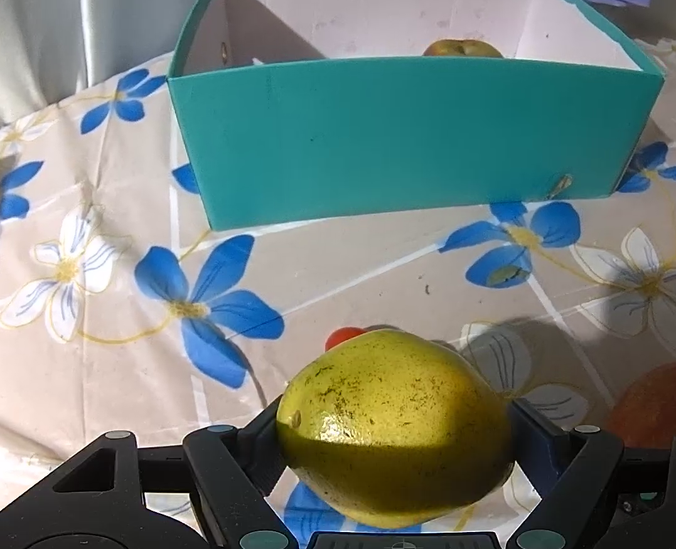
**How far apart, point to point, are pixel (513,342) and pixel (382,453), in m?**
Around 0.158 meters

**Nearer to camera: pixel (514,8), or pixel (27,430)?**
Pixel (27,430)

**Between pixel (382,453) and pixel (518,483), which is nearer the lens?**
Pixel (382,453)

